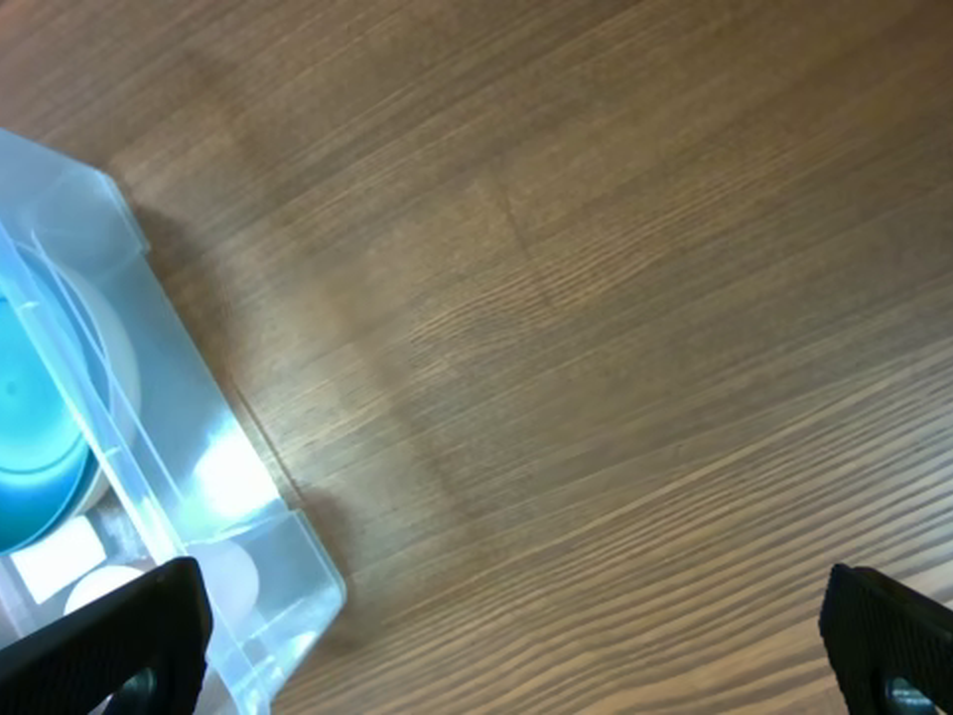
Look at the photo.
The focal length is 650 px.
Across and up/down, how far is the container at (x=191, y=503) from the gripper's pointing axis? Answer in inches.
left 7.2 in, down 5.6 in

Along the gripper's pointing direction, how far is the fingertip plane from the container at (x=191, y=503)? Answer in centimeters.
20.4 cm

